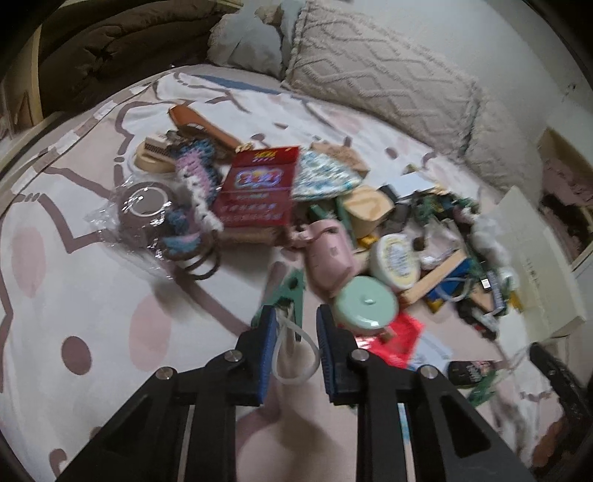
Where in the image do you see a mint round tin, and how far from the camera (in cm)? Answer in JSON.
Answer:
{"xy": [365, 304], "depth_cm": 15.7}

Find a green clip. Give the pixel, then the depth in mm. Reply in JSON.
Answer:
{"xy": [287, 297], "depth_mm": 138}

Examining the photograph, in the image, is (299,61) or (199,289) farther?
(299,61)

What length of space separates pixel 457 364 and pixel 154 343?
23.4 centimetres

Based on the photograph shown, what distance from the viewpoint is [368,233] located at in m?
0.204

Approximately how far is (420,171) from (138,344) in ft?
1.312

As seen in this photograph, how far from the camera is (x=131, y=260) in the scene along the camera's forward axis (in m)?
0.125

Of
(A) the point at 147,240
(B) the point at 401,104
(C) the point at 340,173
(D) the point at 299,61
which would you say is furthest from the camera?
(B) the point at 401,104

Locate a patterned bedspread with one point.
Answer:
[93,289]

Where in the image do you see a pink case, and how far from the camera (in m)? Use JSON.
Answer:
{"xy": [328, 256], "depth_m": 0.156}

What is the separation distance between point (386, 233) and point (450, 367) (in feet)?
0.496

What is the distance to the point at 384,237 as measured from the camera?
18.5 centimetres

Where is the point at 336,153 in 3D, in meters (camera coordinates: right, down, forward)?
(0.059, -0.141, 0.291)

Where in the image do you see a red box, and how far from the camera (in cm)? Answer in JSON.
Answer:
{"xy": [259, 193], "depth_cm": 14.6}

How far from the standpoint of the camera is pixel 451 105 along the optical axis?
20.14 inches

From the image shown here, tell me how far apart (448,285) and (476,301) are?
0.054 m

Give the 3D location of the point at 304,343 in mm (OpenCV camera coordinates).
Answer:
(7, 57, 138)

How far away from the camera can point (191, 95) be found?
0.945 ft

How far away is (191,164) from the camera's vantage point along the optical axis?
0.130 meters

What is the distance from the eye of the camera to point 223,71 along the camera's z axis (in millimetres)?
506

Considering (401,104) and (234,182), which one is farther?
(401,104)

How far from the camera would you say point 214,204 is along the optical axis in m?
0.148
